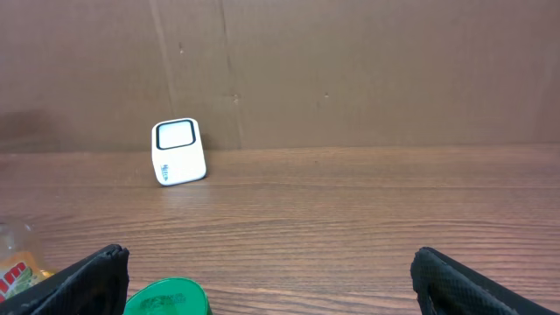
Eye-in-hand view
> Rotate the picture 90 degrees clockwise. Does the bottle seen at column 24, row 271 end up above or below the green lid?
Above
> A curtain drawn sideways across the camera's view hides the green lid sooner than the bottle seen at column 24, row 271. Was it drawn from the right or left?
Right
